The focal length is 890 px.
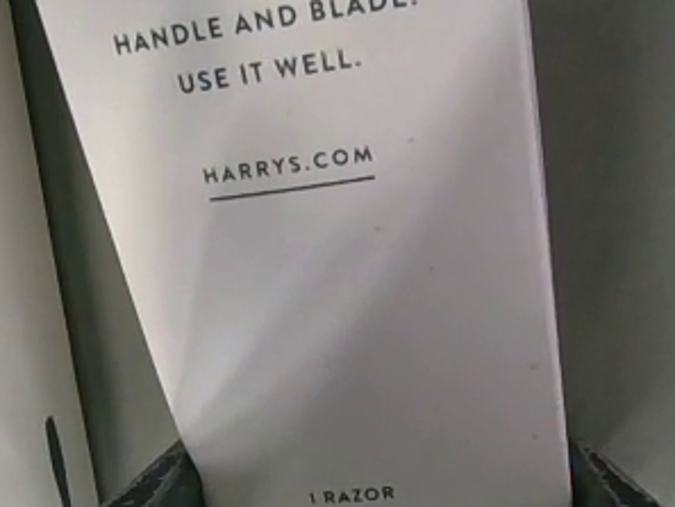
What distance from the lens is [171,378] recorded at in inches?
4.56

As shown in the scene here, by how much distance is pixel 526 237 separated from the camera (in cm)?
10.2

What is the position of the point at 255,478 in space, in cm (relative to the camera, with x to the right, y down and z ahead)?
(-1.1, 3.0, 11.6)

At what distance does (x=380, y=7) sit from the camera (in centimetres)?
9.6

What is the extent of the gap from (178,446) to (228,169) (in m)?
0.046

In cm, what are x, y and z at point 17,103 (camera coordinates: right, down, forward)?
(-4.8, -2.2, 14.3)

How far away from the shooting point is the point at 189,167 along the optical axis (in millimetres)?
105

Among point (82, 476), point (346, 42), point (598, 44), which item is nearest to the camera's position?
point (346, 42)

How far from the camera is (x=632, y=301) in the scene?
0.136 metres

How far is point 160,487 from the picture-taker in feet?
0.379

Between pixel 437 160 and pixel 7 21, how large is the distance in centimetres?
7.7

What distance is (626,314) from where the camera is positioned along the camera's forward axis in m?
0.137

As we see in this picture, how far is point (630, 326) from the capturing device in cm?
13.7

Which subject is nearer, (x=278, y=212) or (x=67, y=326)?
(x=278, y=212)

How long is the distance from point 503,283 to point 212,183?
3.6 cm

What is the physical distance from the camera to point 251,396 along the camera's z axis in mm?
113

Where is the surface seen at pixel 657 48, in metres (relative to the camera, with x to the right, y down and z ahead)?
(0.045, -0.029, 0.124)

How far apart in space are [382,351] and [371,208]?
0.018 meters

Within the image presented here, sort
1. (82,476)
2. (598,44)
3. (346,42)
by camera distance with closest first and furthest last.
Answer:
(346,42) → (598,44) → (82,476)

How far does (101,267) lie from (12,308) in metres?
0.018

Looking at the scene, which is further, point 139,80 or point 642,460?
point 642,460

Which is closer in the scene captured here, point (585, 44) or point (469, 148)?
point (469, 148)

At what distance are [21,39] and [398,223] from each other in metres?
0.076
